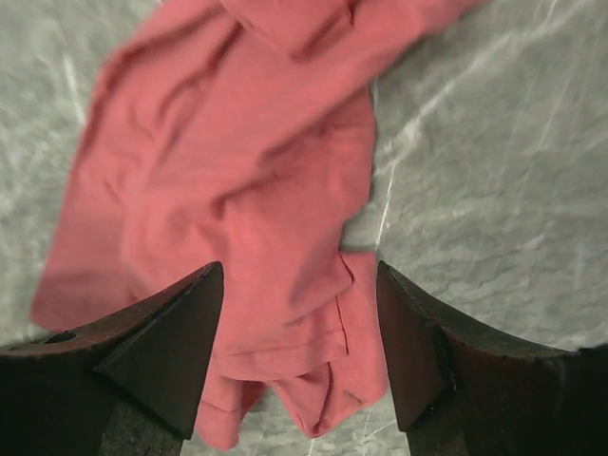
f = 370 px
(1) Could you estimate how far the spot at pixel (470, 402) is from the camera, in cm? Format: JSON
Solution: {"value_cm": 6.0}
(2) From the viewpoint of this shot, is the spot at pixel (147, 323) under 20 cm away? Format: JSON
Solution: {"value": true}
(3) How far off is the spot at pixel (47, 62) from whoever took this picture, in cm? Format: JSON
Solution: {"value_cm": 31.6}
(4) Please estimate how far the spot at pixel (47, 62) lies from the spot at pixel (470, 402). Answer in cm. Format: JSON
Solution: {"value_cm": 39.6}
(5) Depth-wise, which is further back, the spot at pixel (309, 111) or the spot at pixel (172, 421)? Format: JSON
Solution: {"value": "spot at pixel (309, 111)"}
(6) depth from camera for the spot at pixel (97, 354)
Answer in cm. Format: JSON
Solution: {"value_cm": 6.5}
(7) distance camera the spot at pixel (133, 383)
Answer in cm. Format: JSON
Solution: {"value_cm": 7.7}
